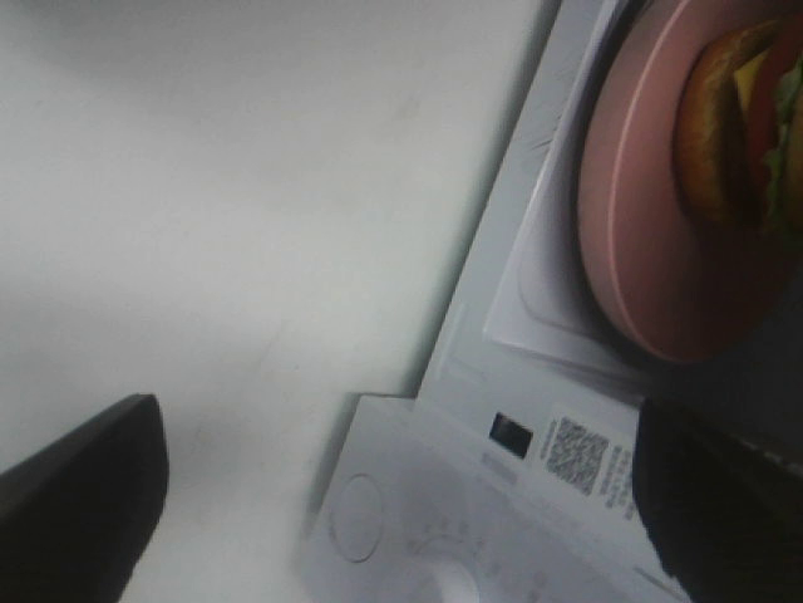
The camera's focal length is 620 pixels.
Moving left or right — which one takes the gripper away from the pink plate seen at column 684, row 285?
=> Left.
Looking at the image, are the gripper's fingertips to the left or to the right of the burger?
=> Left.
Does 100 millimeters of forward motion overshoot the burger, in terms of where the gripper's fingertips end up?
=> Nope.
